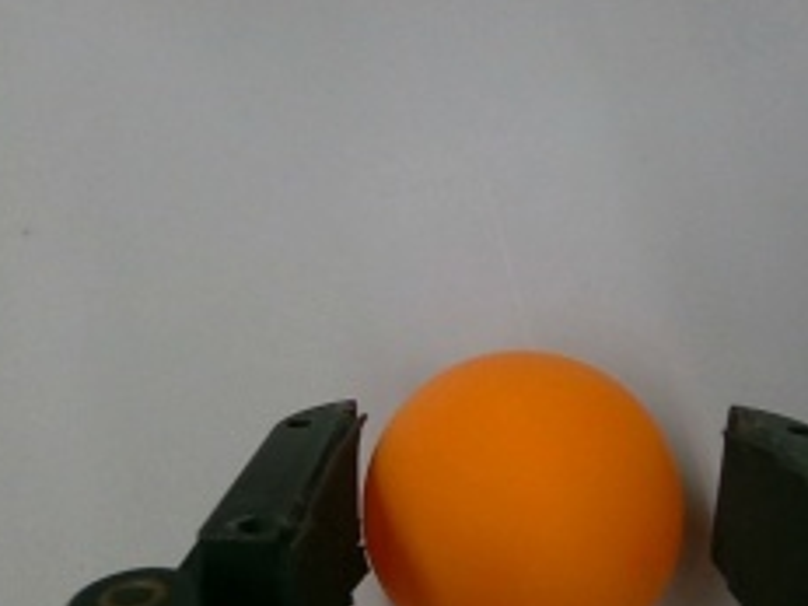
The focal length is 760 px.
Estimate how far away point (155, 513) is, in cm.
12.3
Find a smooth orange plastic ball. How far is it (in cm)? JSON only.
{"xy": [529, 408], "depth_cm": 8.1}
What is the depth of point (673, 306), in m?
0.125
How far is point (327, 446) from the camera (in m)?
0.082
